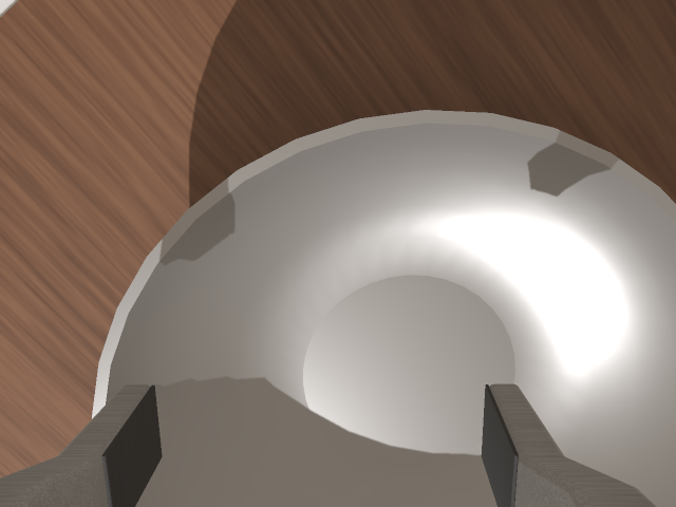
side-to-side offset of the bowl seen at (420, 302) from fingertips
Roughly is fine. Reply in plain English.
Answer:
The left/right displacement of the bowl seen at (420, 302) relative to the tool tip is 3 centimetres right.
How do I reposition the tool tip sideways and up or down so it's aimed at point (580, 54)? Roughly is fine. Reply in plain English.
Answer:
The planar move that aligns the end effector with point (580, 54) is 8 centimetres right and 9 centimetres up.
How far must the end effector travel sideways and vertically to aim directly at point (537, 57)? Roughly is fine. Reply in plain English.
Answer:
You point straight at point (537, 57) after moving 6 centimetres right and 9 centimetres up.
How much should the claw move across and up or down to aim at point (642, 490)? Roughly is fine. Reply in plain English.
Answer:
For the TCP to aim directly at point (642, 490), the required in-plane correction is 10 centimetres right and 5 centimetres down.
How much approach distance remains between the fingertips and the bowl seen at (420, 302)? Roughly is fine. Reply in plain English.
Answer:
Counting only the direction the gripper points, the bowl seen at (420, 302) is ahead of the jaw tips by 6 centimetres.
What's the approach-axis offset to point (642, 490) from the fingertips? Roughly is fine. Reply in plain English.
Answer:
In the gripper's forward direction, the gap from the tips to point (642, 490) measures 4 centimetres.
gripper pushed 4 centimetres where it points... still short of point (537, 57)?
Answer:
Yes
Along the approach vector, what's the offset from the TCP to point (580, 54)? Roughly is fine. Reply in plain English.
Answer:
Along where the gripper points, the separation between its tips and point (580, 54) is 7 centimetres.
